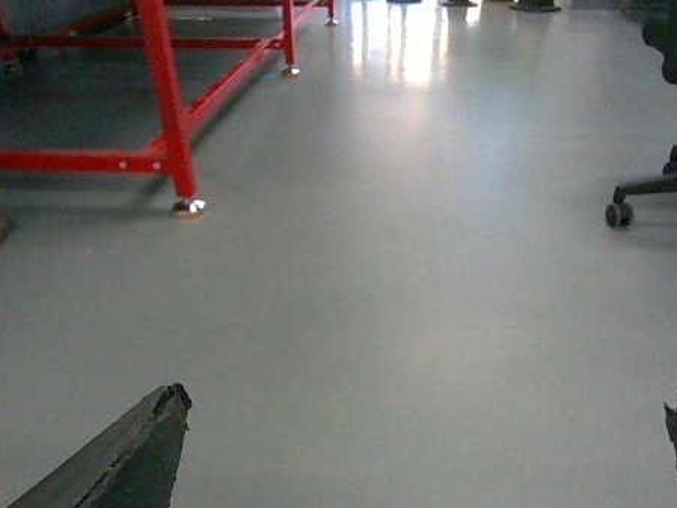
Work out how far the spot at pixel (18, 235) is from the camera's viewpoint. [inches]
55 in
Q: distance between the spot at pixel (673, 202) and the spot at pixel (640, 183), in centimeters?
21 cm
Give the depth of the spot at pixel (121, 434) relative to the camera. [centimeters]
9 cm
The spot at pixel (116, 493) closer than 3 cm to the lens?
No
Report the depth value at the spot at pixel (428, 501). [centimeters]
76 cm
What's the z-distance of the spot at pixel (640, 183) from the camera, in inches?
54 in
